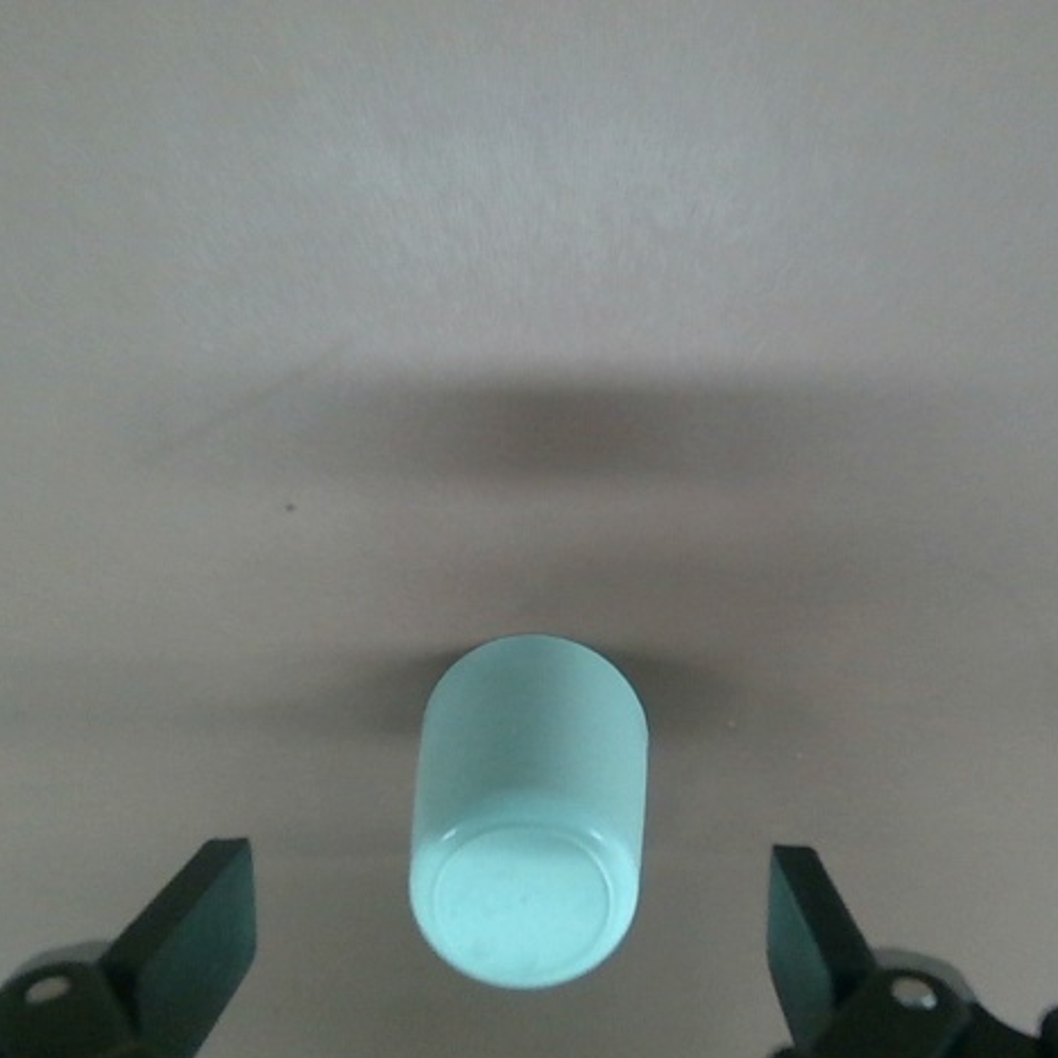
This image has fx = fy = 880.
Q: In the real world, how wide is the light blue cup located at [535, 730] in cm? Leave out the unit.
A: 6.0
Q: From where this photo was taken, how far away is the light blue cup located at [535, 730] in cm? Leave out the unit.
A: 23.7
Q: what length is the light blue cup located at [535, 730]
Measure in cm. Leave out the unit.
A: 10.2
